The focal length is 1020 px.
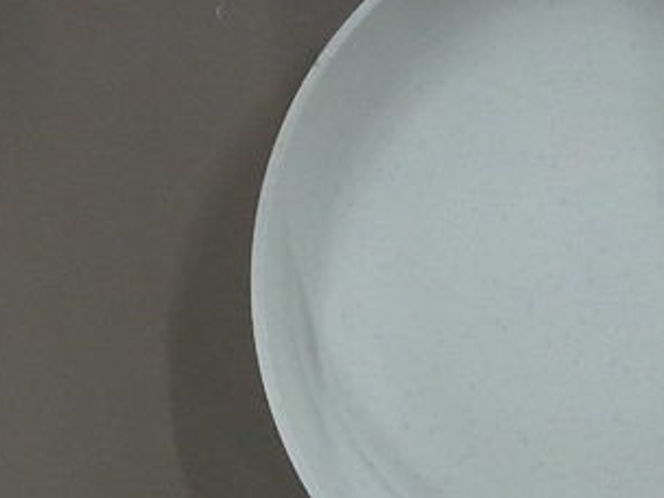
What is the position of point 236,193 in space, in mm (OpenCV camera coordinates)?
(-26, -15, 273)

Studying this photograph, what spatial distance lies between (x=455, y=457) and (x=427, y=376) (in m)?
0.023

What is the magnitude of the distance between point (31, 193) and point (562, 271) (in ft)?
0.479

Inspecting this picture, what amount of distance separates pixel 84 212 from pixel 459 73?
109 millimetres

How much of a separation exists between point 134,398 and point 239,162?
0.069 metres

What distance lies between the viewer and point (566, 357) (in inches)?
11.43

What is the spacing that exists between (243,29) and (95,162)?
0.178 ft

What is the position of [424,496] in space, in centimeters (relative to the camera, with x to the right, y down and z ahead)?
(2.4, 6.6, 28.0)

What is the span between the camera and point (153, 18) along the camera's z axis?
0.267 m

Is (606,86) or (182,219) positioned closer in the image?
(182,219)

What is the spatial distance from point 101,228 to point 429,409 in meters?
0.101

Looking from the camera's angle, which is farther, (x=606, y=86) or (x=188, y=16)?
(x=606, y=86)

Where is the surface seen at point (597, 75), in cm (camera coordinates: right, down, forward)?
(7.3, -4.8, 29.1)

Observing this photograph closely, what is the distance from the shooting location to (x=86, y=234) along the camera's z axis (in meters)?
0.264

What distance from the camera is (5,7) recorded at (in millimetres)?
258

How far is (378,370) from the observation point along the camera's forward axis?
0.916ft

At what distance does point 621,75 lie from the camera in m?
0.292

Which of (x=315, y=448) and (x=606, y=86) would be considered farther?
(x=606, y=86)

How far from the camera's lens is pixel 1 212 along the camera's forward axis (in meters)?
0.259

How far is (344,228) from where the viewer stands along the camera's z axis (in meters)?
0.276

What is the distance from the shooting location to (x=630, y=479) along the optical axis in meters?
0.294
